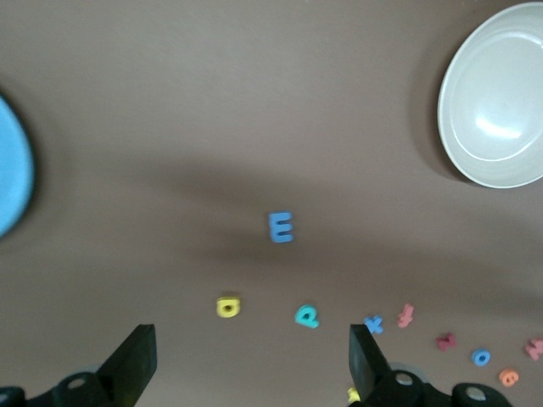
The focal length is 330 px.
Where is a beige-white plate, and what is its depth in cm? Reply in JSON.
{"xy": [501, 106], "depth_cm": 38.9}
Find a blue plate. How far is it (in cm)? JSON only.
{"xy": [13, 170], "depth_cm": 32.3}
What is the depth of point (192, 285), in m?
0.399
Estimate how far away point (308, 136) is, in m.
0.371
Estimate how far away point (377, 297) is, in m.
0.443
